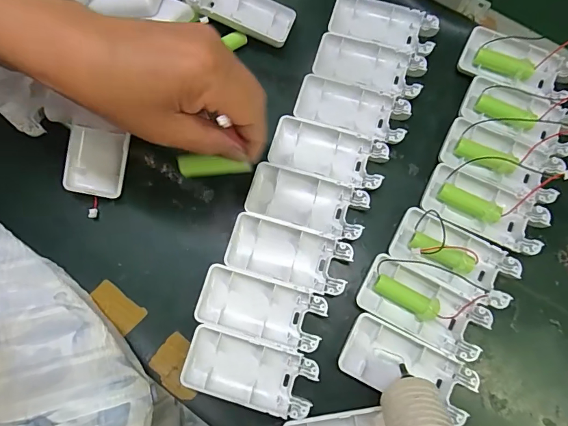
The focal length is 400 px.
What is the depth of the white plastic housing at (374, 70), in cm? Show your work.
Edges: (315, 56), (422, 85)
Physical size ≈ 9.9 cm
Size in pixels = √((422 - 315)² + (85 - 56)²) = 111 px
Distance from the camera = focal length · physical size / size in pixels = 400 · 9.9 / 111 = 35.7 cm
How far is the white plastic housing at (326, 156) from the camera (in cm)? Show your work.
Edges: (270, 144), (383, 177)
Physical size ≈ 9.9 cm
Size in pixels = √((383 - 270)² + (177 - 144)²) = 118 px
Distance from the camera = focal length · physical size / size in pixels = 400 · 9.9 / 118 = 33.6 cm
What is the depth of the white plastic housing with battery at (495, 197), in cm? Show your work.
Edges: (424, 190), (544, 244)
Physical size ≈ 10.6 cm
Size in pixels = √((544 - 424)² + (244 - 190)²) = 132 px
Distance from the camera = focal length · physical size / size in pixels = 400 · 10.6 / 132 = 32.1 cm
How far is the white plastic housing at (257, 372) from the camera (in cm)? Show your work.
Edges: (184, 363), (312, 404)
Physical size ≈ 10.0 cm
Size in pixels = √((312 - 184)² + (404 - 363)²) = 134 px
Distance from the camera = focal length · physical size / size in pixels = 400 · 10.0 / 134 = 29.9 cm
